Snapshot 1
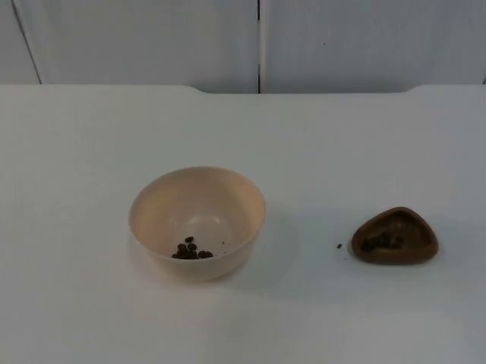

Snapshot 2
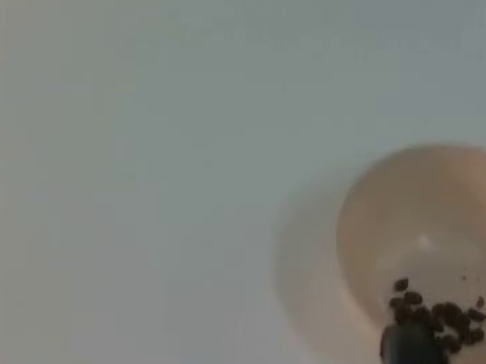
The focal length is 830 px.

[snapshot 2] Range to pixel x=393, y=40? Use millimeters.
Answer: 642
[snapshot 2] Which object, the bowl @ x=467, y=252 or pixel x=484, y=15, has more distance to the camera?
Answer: pixel x=484, y=15
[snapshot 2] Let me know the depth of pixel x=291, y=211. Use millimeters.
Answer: 550
